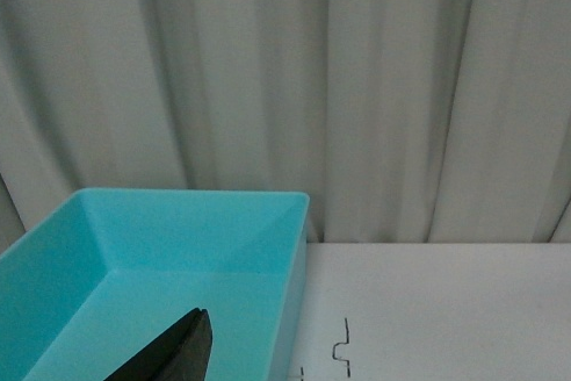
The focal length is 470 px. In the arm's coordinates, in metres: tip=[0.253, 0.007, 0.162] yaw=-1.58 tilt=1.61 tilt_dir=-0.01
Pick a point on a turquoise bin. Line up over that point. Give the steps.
Turquoise bin: pixel (199, 278)
Spot straight below the gripper: below the image
Offset right in the image ≈ -0.167 m
Offset up in the image ≈ 0.336 m
Image right, in the arm's axes = (cos(yaw), sin(yaw)) = (cos(-1.58), sin(-1.58)) = (-0.009, -1.000)
Image up, in the arm's axes = (-sin(yaw), cos(yaw)) = (1.000, -0.009)
Move = offset right * image right + offset up * image up = -0.167 * (-0.009, -1.000) + 0.336 * (1.000, -0.009) = (0.338, 0.164) m
New position = tip + move = (0.253, 0.007) + (0.338, 0.164) = (0.591, 0.171) m
Length of the move = sqrt(0.338^2 + 0.164^2) = 0.376 m
Lined up before the move (within 0.02 m)? 0.376 >= 0.02, so no
